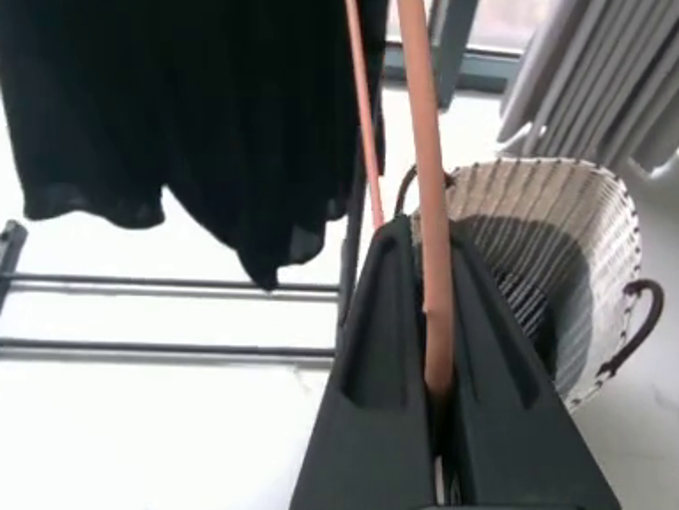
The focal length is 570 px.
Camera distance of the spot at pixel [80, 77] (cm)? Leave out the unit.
47
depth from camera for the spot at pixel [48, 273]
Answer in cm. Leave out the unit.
126
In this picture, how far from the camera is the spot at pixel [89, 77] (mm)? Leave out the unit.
474
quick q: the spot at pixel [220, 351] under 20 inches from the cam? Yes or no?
no
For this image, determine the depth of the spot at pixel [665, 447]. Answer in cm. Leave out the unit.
114
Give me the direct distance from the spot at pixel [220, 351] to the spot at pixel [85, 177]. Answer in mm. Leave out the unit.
719
